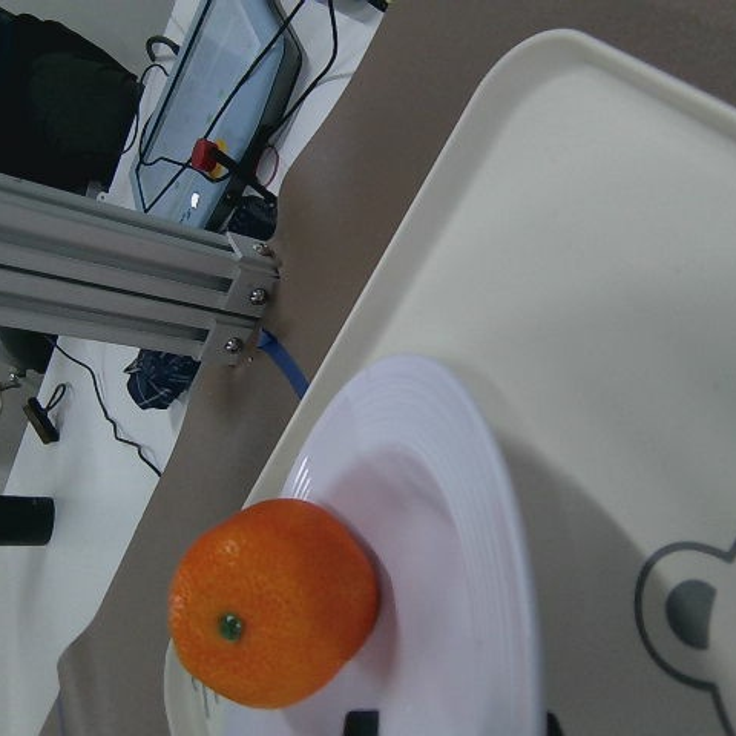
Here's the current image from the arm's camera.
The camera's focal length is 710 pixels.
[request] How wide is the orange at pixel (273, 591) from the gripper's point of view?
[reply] 6.3 cm.
